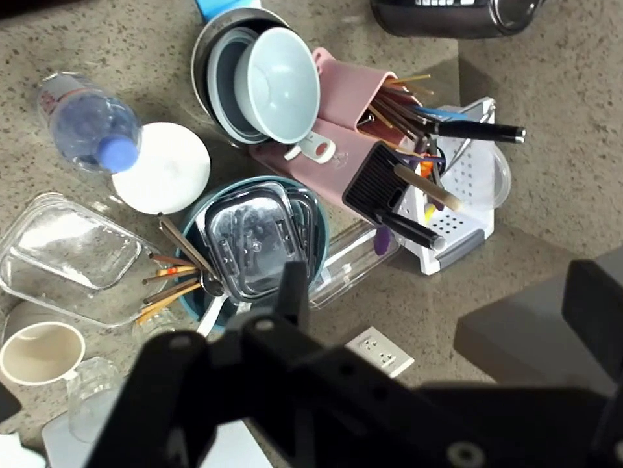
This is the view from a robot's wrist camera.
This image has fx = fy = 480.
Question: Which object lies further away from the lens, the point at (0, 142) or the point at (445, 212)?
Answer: the point at (445, 212)

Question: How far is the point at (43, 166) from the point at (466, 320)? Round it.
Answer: 60 cm

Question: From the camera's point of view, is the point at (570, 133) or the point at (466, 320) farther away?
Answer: the point at (570, 133)

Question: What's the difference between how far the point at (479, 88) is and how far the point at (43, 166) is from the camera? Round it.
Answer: 29 cm

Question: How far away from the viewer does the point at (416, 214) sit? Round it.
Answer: 87 cm

